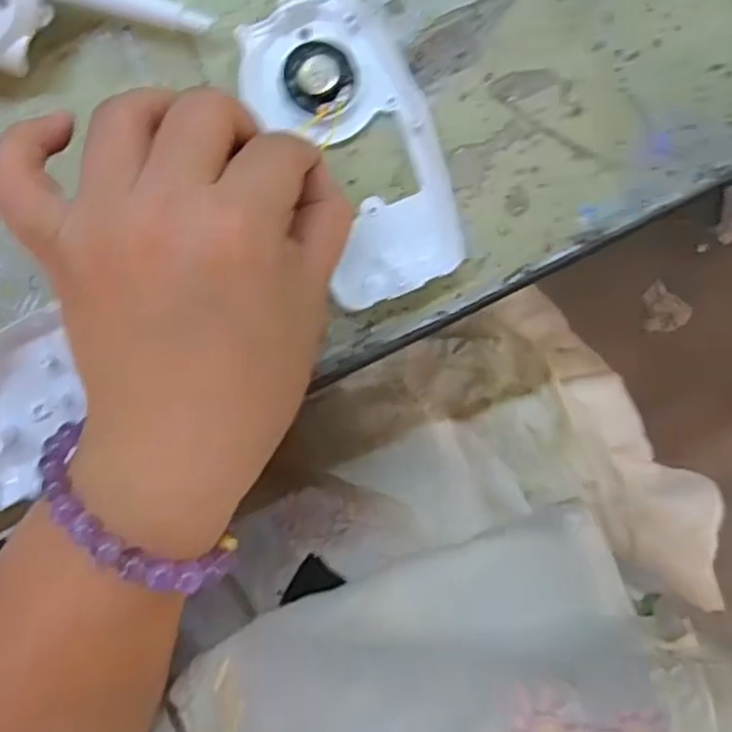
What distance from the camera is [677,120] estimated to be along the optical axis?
0.271 metres

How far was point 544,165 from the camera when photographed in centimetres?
27.0

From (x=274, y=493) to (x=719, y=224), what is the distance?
0.791 meters

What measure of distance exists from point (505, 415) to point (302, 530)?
118mm

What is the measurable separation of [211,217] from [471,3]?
146 mm

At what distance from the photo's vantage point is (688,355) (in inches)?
38.86

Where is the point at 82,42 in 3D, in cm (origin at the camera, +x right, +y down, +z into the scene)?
(-10.8, -12.2, 24.7)

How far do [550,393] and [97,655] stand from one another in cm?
24.5

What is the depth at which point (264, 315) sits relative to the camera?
19.3 cm

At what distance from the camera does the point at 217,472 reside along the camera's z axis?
0.677 ft

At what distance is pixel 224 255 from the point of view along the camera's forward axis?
0.607ft

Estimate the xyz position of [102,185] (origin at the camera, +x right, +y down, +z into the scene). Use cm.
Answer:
(-7.3, -5.1, 19.0)

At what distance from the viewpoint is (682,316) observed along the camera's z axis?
985 millimetres

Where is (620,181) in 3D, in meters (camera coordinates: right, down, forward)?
(0.096, -0.072, 0.273)

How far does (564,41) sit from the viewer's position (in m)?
0.261

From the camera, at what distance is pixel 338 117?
0.255m

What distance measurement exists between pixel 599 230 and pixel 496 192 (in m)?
0.041
